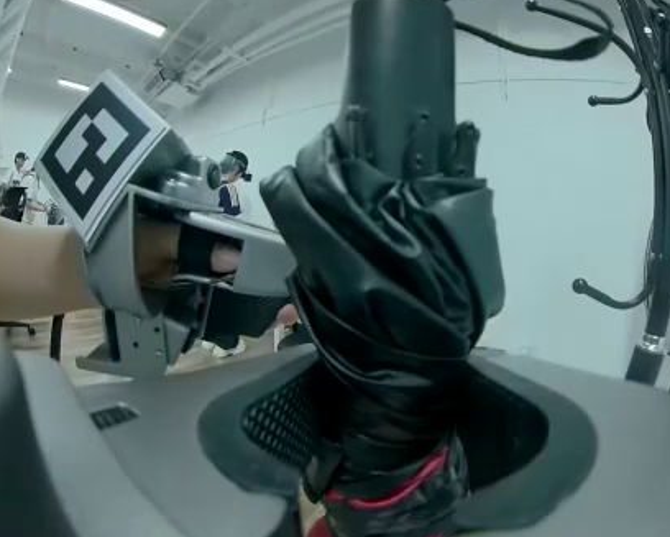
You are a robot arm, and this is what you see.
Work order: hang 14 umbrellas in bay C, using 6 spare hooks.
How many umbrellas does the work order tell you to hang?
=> The work order tells me to hang 14 umbrellas.
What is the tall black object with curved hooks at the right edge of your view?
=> It is a black coat rack.
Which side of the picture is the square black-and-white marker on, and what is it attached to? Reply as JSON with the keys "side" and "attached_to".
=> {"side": "left", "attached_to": "a grey hand-held gripper device"}
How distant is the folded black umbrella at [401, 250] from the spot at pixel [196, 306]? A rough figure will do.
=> ~128 millimetres
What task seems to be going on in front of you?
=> A folded umbrella seems to be being handled with grippers, perhaps to hang it up or put it away.
